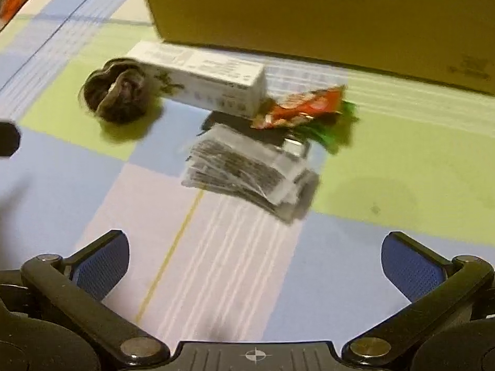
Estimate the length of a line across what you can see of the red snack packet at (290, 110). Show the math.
True span ≈ 7.0 cm
Edges: (254, 119), (342, 99)
Apparent span = √((342 − 254)² + (119 − 99)²) = 90 px
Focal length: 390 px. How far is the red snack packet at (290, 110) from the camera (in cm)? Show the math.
Depth = focal length × true span / apparent span = 390 × 7.0 / 90 = 30.3 cm
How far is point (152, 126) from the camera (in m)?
0.321
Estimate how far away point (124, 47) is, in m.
0.400
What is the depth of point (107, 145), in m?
0.313
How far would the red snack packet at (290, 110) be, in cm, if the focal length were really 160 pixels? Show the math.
Depth = focal length × true span / apparent span = 160 × 7.0 / 90 = 12.4 cm
